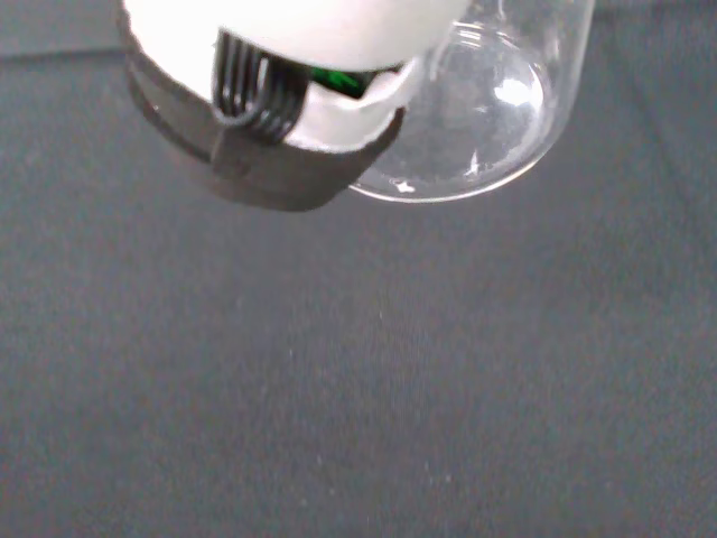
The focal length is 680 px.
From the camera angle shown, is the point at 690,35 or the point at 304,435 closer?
the point at 304,435

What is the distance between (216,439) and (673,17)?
13.63 inches

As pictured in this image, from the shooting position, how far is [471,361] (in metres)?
0.257

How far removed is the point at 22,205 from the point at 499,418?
239 mm

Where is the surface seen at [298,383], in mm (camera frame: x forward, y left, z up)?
(253, 23, -42)

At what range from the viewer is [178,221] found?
0.313m

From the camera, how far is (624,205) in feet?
0.998

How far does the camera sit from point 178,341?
0.269 m

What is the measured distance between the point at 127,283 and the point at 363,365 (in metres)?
0.109

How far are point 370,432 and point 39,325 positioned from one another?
141mm

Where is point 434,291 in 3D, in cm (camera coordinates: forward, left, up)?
(27.8, -3.0, -0.9)

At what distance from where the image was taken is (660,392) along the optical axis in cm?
24.6

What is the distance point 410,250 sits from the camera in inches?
11.57

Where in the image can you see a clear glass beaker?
(493, 111)

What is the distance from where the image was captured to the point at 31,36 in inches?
16.48

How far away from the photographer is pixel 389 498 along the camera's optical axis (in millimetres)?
225

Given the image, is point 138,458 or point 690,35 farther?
point 690,35
